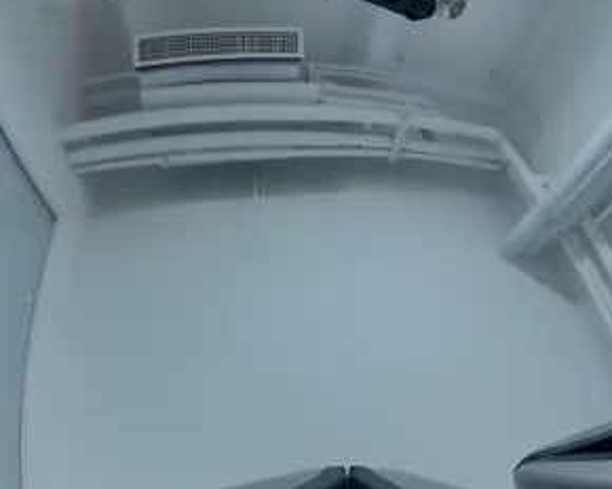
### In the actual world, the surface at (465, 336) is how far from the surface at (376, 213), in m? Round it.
Best guess: 0.92 m.

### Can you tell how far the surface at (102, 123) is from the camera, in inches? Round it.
Depth: 66 in.

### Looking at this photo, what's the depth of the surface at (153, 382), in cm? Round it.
About 128 cm.

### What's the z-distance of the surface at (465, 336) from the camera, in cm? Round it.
It's roughly 150 cm from the lens.

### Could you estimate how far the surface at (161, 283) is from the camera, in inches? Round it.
Looks like 63 in.

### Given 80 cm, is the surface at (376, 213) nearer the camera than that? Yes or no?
No.

